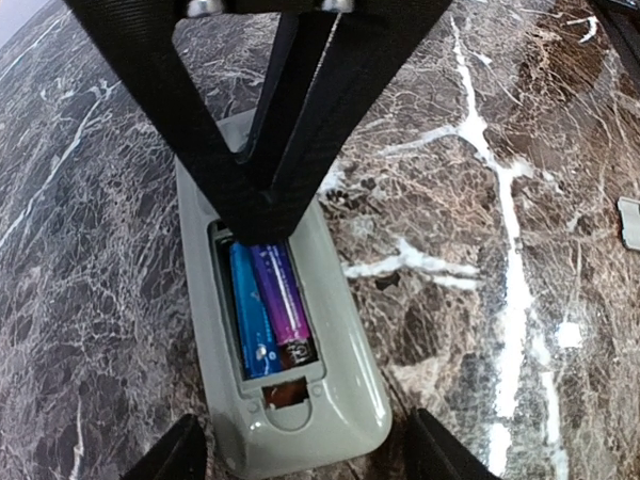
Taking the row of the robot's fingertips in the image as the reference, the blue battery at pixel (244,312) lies above it.
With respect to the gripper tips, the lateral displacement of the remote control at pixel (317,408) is 3 mm right.
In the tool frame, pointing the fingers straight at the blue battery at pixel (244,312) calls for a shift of 17 mm left and 26 mm up.
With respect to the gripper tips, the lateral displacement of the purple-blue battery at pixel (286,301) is 5 mm left.
